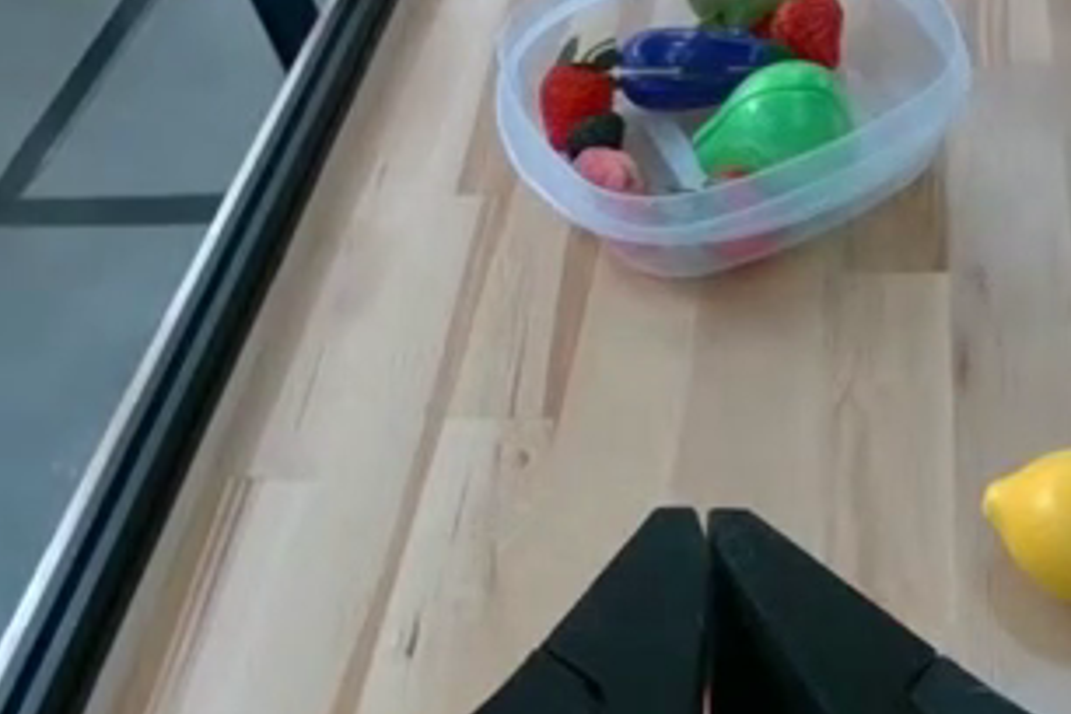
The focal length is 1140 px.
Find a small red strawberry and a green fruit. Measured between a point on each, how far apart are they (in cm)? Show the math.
Small red strawberry: pixel (575, 85), depth ≈ 49.2 cm
Green fruit: pixel (785, 113), depth ≈ 42.5 cm
Offset across the image ≈ 8.6 cm
Depth offset = 49.2 − 42.5 = 6.7 cm
Straight-line distance = √(offset across the image² + depth offset²) = √(8.6² + 6.7²) = 10.9 cm
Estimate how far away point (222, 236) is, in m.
0.498
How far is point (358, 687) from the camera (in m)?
0.361
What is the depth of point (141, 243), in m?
2.072
